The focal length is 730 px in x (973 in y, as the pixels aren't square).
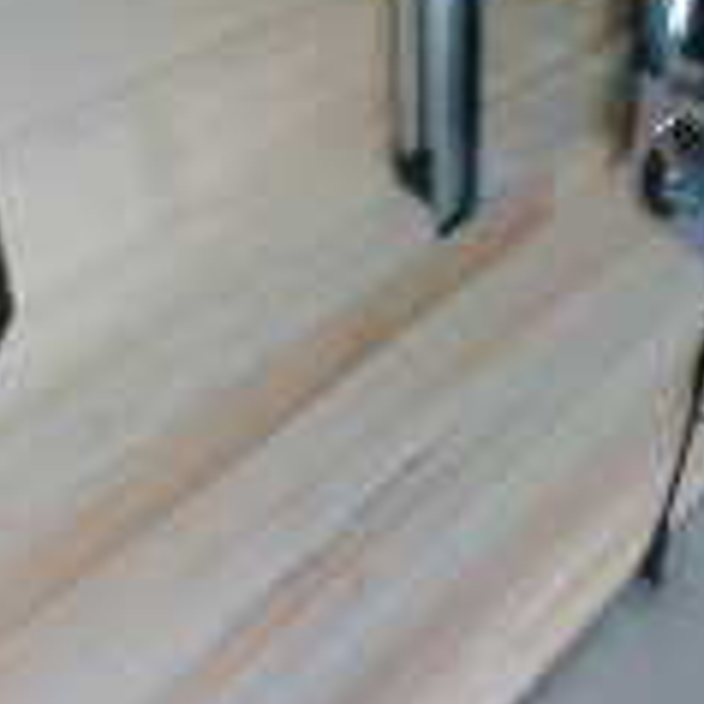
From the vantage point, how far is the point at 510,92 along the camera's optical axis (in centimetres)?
40.7

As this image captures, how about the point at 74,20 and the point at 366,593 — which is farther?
the point at 366,593

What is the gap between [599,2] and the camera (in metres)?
0.426

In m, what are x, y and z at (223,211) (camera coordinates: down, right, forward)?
(-0.046, -0.056, 0.325)

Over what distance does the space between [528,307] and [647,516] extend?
1.119 ft

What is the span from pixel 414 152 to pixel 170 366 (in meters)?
0.142

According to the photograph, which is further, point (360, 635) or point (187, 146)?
point (360, 635)

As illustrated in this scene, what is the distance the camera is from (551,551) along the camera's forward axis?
2.090 ft

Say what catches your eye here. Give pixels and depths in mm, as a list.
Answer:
- shiny fitting (677, 110): 434 mm
- dark metal bar (438, 92): 323 mm

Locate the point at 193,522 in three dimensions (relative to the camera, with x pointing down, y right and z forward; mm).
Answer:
(64, -80, 376)

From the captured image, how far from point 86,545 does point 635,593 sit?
2.022 feet

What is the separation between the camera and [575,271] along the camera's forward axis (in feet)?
1.679

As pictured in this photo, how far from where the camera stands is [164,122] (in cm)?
29.5

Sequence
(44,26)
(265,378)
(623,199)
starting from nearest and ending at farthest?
(44,26) < (265,378) < (623,199)

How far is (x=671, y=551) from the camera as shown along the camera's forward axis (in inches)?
31.58

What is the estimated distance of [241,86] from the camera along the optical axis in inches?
12.21

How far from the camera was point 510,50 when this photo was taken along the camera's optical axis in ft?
1.299

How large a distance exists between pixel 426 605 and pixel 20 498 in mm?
311
